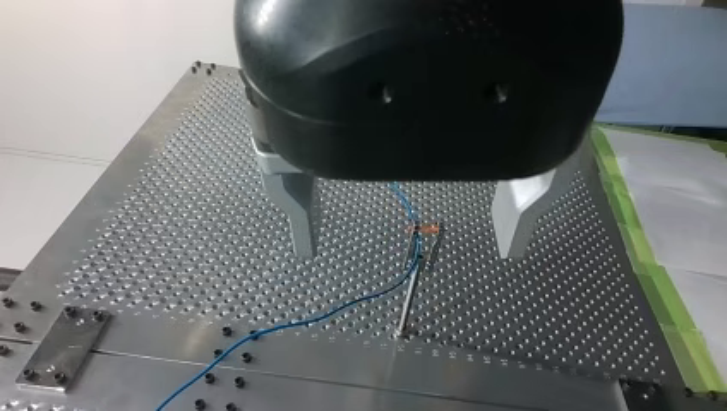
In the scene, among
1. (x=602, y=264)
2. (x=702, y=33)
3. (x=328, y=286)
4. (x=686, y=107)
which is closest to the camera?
(x=328, y=286)

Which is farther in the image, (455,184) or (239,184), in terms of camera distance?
(455,184)

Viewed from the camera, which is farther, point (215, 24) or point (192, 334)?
point (215, 24)

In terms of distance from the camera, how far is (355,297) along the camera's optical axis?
0.648 meters

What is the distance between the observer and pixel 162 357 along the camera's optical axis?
1.809 ft

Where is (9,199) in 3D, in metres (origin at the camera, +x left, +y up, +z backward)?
(1.176, 0.073, -1.704)

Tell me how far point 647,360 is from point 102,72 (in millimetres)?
1665

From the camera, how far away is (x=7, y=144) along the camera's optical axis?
72.62 inches

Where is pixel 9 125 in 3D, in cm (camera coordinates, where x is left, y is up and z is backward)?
(123.9, 33.0, -179.4)

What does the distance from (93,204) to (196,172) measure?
151mm

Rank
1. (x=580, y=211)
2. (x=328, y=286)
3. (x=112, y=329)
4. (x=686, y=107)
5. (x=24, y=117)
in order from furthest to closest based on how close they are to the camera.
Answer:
(x=24, y=117)
(x=686, y=107)
(x=580, y=211)
(x=328, y=286)
(x=112, y=329)

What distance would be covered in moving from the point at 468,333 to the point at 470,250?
149 mm

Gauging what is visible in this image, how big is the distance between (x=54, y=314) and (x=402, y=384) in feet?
1.276

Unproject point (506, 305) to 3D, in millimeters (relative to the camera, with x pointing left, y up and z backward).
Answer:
(-176, -108, -668)

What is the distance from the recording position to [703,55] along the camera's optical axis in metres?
1.238

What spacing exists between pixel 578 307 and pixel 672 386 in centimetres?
13.5

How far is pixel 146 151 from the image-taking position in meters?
0.832

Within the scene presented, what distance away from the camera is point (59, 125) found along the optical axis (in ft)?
5.849

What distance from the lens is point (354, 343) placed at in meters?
0.594

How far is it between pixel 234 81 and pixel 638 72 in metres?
0.899

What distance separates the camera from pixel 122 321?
22.83 inches

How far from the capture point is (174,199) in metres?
0.748

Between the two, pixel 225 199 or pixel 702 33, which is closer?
pixel 225 199
